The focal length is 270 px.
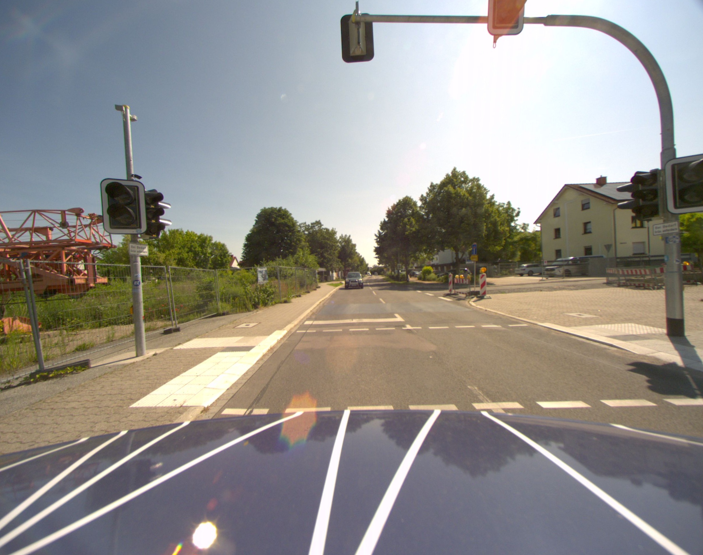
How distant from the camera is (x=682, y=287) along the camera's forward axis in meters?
13.6

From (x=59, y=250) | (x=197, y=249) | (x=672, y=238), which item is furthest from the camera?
(x=197, y=249)

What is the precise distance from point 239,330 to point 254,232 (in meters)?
46.8

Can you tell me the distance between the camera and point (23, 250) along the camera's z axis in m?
7.76

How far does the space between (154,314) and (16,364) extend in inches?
286

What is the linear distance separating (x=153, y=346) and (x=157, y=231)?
3432 mm

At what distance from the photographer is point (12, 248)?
725 centimetres

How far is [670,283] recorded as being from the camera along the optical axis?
14038 mm

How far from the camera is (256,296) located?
12697mm

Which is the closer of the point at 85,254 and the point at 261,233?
the point at 85,254

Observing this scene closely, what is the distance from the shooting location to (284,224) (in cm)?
4762

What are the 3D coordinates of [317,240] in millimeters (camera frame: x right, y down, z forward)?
(-7357, -8007, 57160)

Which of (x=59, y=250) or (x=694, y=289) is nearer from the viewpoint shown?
(x=59, y=250)

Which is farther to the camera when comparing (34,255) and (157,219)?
(34,255)

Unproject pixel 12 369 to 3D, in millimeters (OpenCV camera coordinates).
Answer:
(-6931, 1865, 5338)

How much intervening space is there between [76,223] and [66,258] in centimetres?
121

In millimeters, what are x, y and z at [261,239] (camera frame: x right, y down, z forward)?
(-15900, -6733, 46712)

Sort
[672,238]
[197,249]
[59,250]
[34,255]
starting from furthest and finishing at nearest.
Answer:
[197,249] → [672,238] → [34,255] → [59,250]

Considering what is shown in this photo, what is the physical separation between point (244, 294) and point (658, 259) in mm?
41693

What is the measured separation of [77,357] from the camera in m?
6.50

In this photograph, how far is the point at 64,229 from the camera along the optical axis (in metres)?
7.64

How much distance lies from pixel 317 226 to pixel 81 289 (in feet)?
180

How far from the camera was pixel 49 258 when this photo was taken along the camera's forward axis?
7959mm
